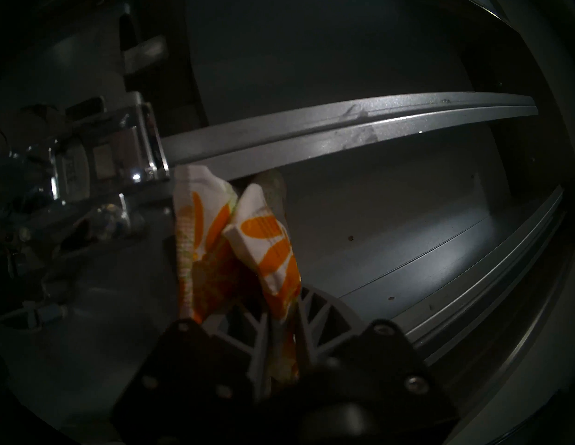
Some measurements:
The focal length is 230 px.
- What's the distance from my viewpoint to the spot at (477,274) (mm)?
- 131 mm
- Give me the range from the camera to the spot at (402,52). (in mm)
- 231 mm
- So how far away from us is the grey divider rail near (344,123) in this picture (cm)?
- 11.1 cm
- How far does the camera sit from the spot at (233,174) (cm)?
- 9.3 cm
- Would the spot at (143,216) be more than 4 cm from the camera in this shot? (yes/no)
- Yes
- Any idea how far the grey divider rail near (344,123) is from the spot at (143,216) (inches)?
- 3.9 in
